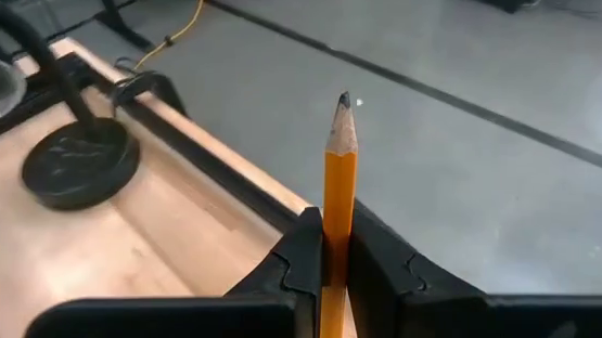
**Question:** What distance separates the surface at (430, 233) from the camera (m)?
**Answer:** approximately 1.247m

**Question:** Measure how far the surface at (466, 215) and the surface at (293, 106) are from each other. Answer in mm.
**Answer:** approximately 934mm

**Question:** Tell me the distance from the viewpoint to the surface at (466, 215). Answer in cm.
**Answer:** approximately 127.6cm

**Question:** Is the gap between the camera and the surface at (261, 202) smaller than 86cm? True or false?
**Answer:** true

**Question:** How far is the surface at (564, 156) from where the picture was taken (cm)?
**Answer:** approximately 140.4cm

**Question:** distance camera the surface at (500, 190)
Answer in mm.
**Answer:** approximately 1330mm

